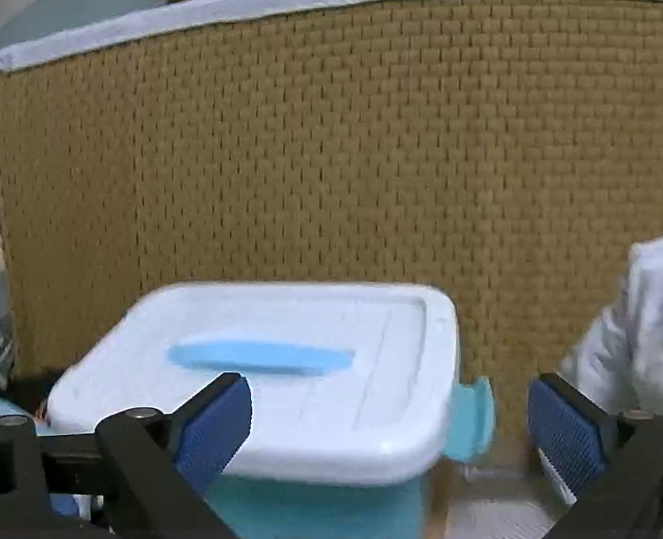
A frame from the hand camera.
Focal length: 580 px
Estimate the distance from the camera to the spot at (117, 250). I need it in millimetres. Leave out the unit.
579
Which is nearer in depth, the spot at (645, 444) or the spot at (268, 281)?
spot at (645, 444)
What's the z-distance of the spot at (10, 269) from the camera? I need it in millimetres. Leave out the unit.
616
